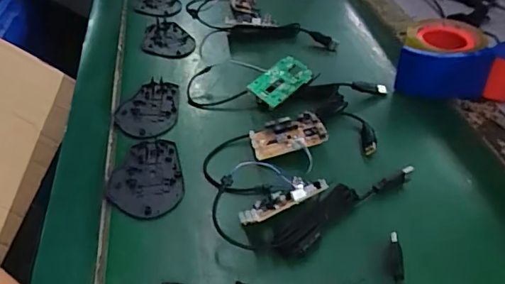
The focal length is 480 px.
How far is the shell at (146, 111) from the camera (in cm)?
57.2
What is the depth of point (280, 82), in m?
0.576
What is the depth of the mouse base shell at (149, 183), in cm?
48.3
